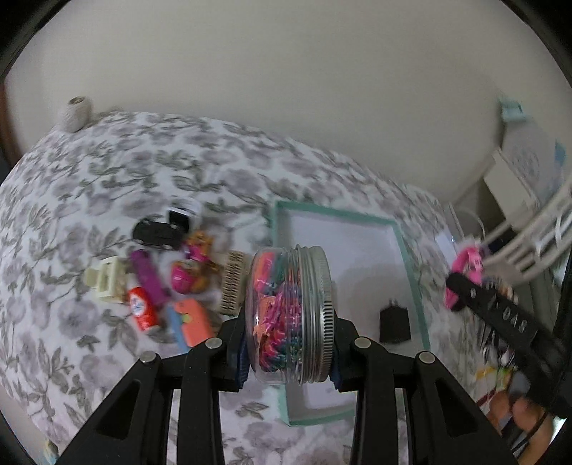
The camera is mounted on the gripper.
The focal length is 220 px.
Looking at this photo, what's the depth of the comb @ (232, 283)? (in centimeters) Answer in JSON. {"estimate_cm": 25.2}
depth from camera for the black adapter @ (394, 324)
(in centimeters) Answer in JSON. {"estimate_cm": 26.2}
From the camera's point of view, is the watch @ (465, 272) or the orange-blue block @ (191, 322) farther away? Answer in JSON. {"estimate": "orange-blue block"}
For this image, is the camera closer to the purple tube @ (148, 277) or not, when compared with the red cap @ (143, 313)? Answer in JSON. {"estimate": false}
Which one is farther, camera-wise: pixel (361, 107) or pixel (107, 329)? Answer in JSON. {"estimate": "pixel (361, 107)"}
Work out how far the black toy car @ (159, 232) is from the camera's viewpoint. (in centimeters) Answer in JSON. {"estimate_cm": 24.5}
Quick one: pixel (106, 221) or pixel (324, 163), which is farther out from the camera? Answer in JSON. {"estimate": "pixel (324, 163)"}
Let me know the depth of pixel (312, 98). (in centimeters) Answer in JSON. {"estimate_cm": 41.2}
